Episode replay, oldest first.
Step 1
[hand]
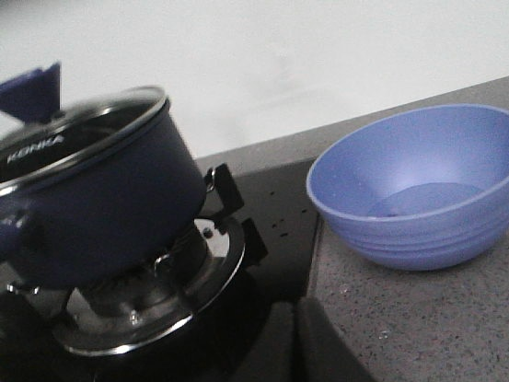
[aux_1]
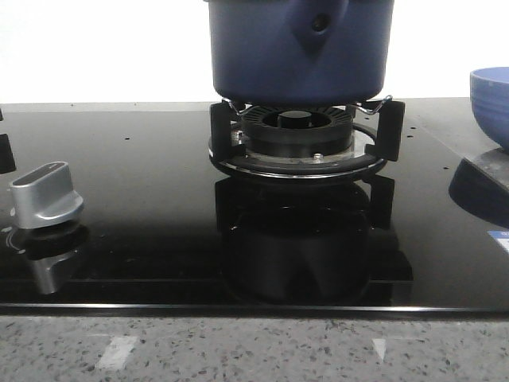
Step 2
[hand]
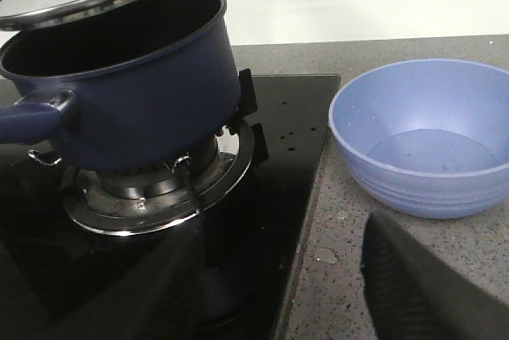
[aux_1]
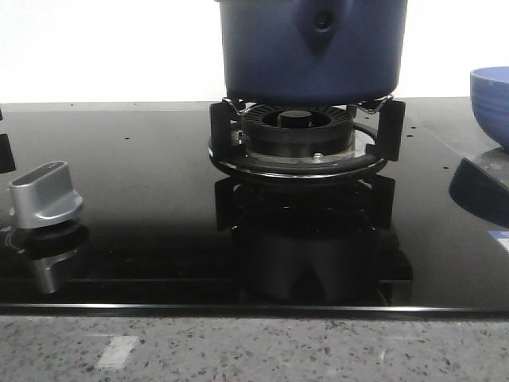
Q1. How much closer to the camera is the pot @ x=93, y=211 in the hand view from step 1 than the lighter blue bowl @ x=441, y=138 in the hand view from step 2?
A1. 9.2 cm

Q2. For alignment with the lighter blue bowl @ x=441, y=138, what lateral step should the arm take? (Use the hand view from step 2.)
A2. 13.7 cm to the right

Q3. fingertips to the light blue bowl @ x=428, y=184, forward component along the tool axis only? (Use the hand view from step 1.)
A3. Approximately 25.9 cm

